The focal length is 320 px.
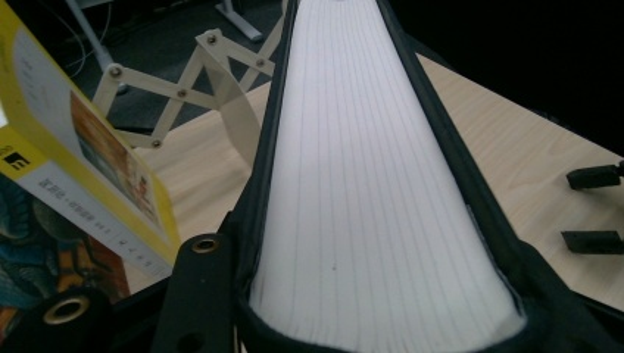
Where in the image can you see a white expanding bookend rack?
(199,88)

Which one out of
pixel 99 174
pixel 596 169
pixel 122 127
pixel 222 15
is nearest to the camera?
pixel 99 174

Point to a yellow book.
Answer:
(80,161)

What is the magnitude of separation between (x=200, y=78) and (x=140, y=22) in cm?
77.6

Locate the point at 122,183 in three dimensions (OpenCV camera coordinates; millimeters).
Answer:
(-147, 5, 248)

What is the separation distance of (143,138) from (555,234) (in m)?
0.425

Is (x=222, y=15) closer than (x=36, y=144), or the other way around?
(x=36, y=144)

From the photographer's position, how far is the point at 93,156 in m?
0.212

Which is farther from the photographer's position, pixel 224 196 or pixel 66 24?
pixel 66 24

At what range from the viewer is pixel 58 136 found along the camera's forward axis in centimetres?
16.9

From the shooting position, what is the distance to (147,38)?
5.861 feet

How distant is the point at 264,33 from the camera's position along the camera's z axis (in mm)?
1791

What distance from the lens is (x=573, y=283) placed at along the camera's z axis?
0.290 m

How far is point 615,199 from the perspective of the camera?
0.345m

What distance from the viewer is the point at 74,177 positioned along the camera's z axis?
0.480 feet

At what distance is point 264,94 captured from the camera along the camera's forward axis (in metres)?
0.476

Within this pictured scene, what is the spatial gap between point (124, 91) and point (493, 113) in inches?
61.95

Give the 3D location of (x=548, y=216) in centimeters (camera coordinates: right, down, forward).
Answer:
(25.0, 4.3, 33.4)

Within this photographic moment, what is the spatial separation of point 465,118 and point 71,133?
430mm
